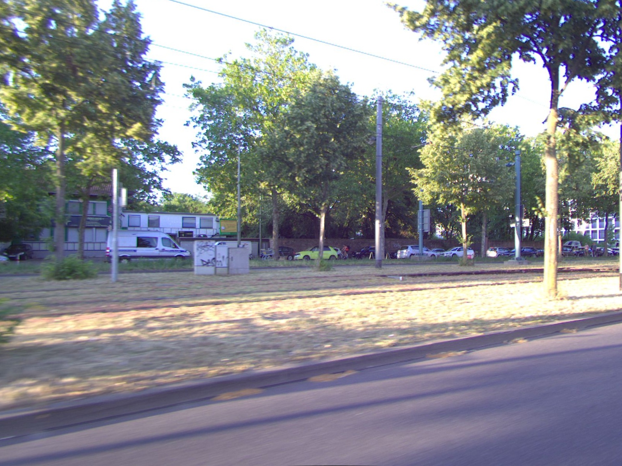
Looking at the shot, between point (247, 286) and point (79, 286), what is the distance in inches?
187

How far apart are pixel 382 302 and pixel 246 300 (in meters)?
2.95

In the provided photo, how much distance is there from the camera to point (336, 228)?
55.5 m

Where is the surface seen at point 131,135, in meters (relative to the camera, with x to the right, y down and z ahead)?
(-6.29, -3.31, 14.01)

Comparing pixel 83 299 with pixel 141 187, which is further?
pixel 141 187

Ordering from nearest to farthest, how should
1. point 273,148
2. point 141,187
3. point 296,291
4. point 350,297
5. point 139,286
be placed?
point 350,297
point 296,291
point 139,286
point 273,148
point 141,187

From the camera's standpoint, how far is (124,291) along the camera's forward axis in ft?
32.9

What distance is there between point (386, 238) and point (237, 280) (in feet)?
133

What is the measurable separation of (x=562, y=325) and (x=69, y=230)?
48131 mm

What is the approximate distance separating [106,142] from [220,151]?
14758 mm

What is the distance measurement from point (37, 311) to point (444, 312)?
24.0ft

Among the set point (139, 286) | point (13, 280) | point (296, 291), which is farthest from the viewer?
point (13, 280)

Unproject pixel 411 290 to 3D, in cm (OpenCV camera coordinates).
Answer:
(269, 148, 1010)

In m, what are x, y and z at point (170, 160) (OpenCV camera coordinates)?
(-9.73, -4.83, 27.47)

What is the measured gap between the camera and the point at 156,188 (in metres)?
29.3

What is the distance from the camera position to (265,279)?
42.1 feet

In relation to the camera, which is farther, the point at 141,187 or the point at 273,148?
the point at 141,187

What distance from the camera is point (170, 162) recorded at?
2759cm

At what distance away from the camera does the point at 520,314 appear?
643 cm

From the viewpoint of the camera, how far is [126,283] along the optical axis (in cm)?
1183

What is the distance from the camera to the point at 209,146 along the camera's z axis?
29707 mm

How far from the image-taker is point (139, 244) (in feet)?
94.9

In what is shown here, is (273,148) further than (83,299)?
Yes
